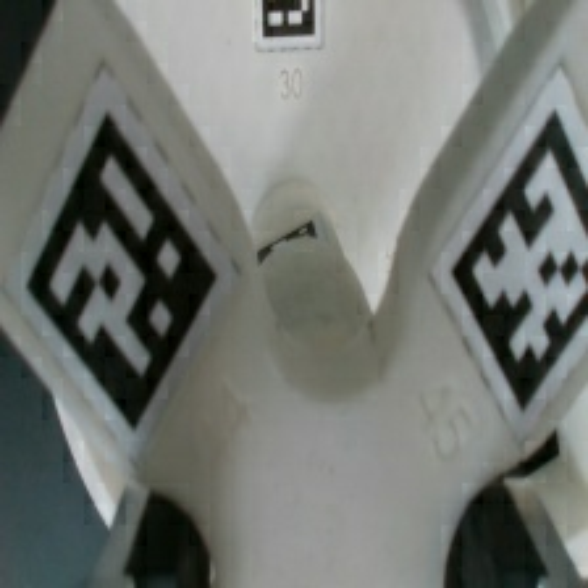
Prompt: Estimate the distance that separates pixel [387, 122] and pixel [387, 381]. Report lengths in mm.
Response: approximately 114 millimeters

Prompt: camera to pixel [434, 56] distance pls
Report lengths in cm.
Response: approximately 16.4 centimeters

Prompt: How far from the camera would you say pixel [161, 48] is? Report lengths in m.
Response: approximately 0.157 meters

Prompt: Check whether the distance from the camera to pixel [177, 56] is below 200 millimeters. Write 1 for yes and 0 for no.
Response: 1

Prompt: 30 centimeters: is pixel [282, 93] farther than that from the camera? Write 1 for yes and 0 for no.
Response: 0

